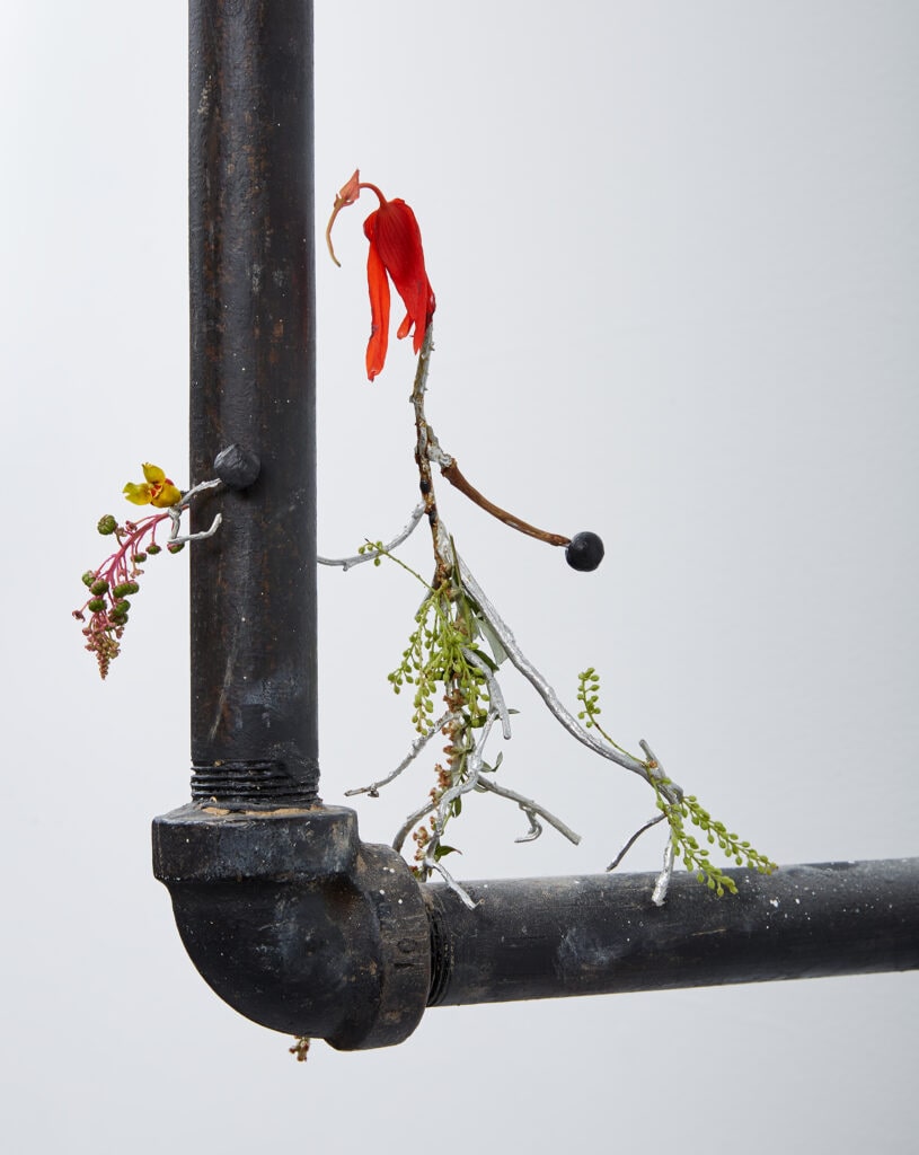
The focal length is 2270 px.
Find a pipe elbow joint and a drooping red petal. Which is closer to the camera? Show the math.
Pipe elbow joint: at (299, 919), depth ≈ 61.5 cm
Drooping red petal: at (377, 301), depth ≈ 68.6 cm
Compare the depths: 61.5 < 68.6
Closer to the camera: pipe elbow joint
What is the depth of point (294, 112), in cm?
64.3
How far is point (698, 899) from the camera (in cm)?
69.7
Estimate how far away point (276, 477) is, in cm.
63.2
